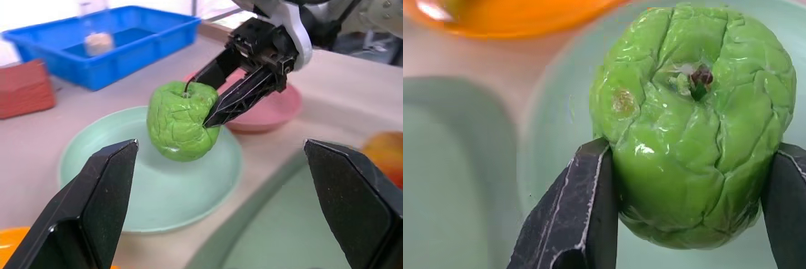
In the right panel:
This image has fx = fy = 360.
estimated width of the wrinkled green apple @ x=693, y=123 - 0.05 metres
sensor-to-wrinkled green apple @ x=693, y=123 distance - 0.08 metres
